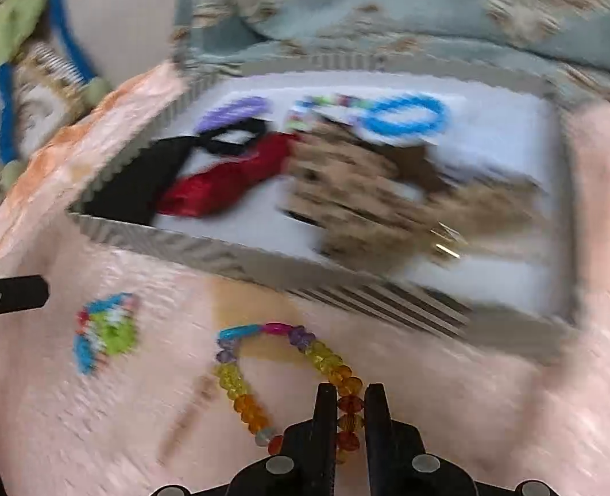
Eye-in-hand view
distance from camera to the surface at [587, 462] = 3.2 in
viewer distance to the surface at [150, 325] = 7.3 in
camera proximity the surface at [346, 222] vs the surface at [282, 145] = The surface at [346, 222]
the surface at [358, 101] or the surface at [500, 183] in front = The surface at [500, 183]
estimated depth of the surface at [417, 125] = 9.3 in
estimated 3D distance, the surface at [358, 101] to the surface at [282, 145] = 3.5 in
